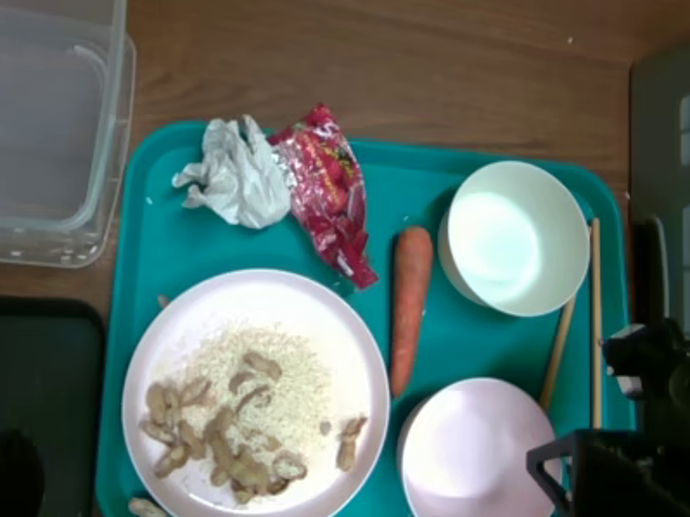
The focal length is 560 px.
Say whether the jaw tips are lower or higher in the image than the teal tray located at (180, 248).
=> Lower
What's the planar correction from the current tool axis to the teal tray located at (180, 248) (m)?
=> Left by 0.098 m, down by 0.103 m
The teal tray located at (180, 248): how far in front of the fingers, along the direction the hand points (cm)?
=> 31.0 cm
